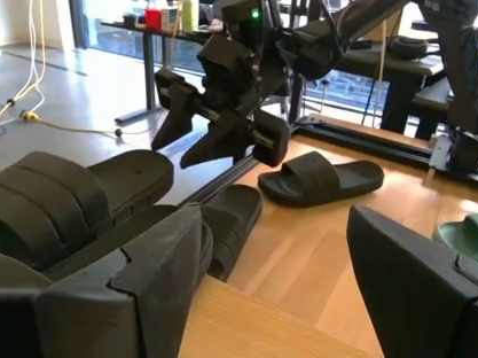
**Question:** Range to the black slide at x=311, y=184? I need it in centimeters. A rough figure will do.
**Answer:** approx. 61cm

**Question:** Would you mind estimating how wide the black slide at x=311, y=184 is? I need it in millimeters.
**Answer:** approx. 90mm

